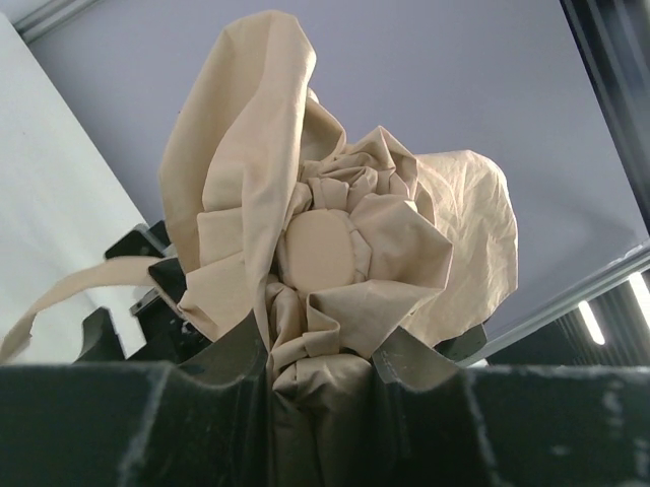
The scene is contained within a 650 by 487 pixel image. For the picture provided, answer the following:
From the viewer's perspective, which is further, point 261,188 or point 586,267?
point 586,267

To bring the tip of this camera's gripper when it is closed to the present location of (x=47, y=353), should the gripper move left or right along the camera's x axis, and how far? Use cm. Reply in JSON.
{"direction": "left", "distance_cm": 26.9}

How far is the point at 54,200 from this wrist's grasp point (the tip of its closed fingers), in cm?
52.5

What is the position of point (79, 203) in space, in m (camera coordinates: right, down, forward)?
(-0.361, -0.061, 0.574)

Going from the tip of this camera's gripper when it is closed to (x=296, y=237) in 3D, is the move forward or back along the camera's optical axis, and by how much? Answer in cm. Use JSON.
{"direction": "back", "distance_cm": 4.9}

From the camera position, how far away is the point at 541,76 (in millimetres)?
831

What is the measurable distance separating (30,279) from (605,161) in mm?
1073

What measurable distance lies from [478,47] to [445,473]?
3.061 ft

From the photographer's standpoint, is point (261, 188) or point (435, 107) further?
point (435, 107)

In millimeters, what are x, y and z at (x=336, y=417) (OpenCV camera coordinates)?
(2, 36, 81)

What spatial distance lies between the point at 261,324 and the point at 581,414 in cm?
7.6

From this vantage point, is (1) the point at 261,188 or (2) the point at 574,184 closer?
(1) the point at 261,188

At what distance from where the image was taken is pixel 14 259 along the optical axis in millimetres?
409

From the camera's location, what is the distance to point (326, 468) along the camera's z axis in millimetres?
81

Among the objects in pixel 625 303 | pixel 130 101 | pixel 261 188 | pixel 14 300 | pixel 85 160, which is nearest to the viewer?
pixel 261 188

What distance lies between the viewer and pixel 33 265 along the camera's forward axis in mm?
426

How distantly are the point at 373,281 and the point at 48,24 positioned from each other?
930 mm

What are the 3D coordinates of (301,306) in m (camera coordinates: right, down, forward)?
(-0.006, 0.015, 0.098)

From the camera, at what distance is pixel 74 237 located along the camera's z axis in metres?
0.52

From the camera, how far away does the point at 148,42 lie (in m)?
0.76

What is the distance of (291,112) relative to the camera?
0.332 feet

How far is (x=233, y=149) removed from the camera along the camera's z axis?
109mm

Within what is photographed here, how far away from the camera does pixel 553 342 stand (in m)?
1.01

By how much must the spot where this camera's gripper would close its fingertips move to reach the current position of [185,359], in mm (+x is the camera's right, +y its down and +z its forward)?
(-103, 67, 142)

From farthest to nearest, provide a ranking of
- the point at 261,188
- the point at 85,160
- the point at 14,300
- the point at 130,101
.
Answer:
the point at 130,101 > the point at 85,160 > the point at 14,300 > the point at 261,188

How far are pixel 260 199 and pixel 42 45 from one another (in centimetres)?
91.6

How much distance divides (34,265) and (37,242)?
3.7cm
